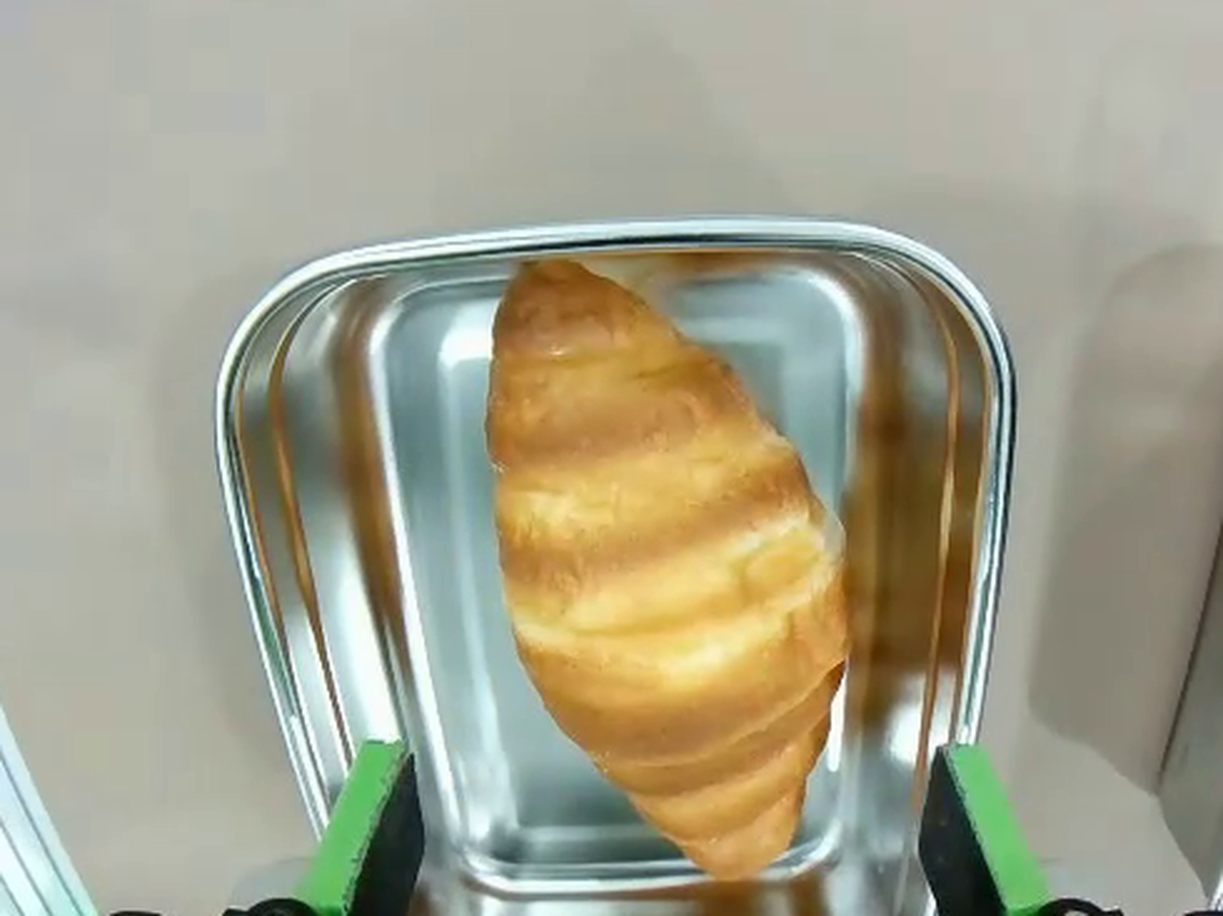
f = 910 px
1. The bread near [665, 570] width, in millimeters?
About 61 mm
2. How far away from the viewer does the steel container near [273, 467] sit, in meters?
About 0.147 m
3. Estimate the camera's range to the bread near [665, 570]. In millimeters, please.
About 154 mm
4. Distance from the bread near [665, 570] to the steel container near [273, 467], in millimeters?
About 71 mm
